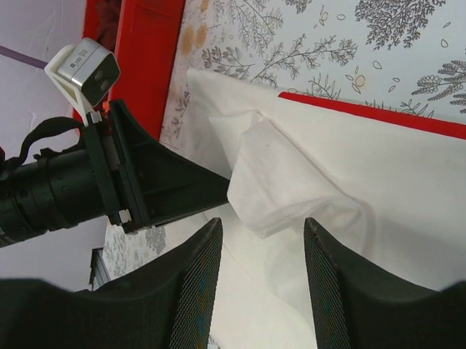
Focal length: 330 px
**Quick check: is the white cloth at [434, 207] more than 130 mm away from the fingertips on the gripper, as the crow flies?
[A] Yes
[B] No**
[B]

**The white cloth at [434, 207] won't move. To reach it, does the red strip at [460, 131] go up or down in the image?
[A] down
[B] up**
[A]

**With the gripper held still, toward which side of the image should the red strip be moved to come in line with it?
[A] left
[B] right**
[A]

